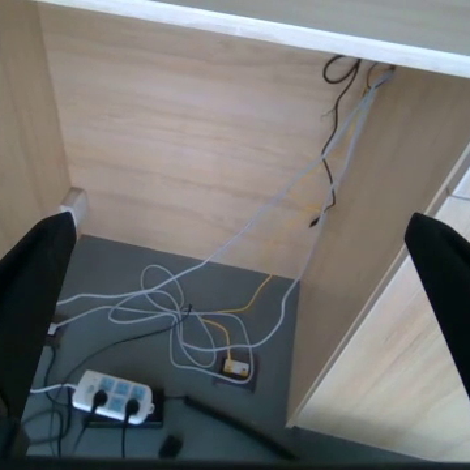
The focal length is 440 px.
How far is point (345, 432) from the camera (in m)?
1.032
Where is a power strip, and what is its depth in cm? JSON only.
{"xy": [115, 391], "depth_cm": 105.6}
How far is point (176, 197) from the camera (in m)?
1.224
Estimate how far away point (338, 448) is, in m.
1.078
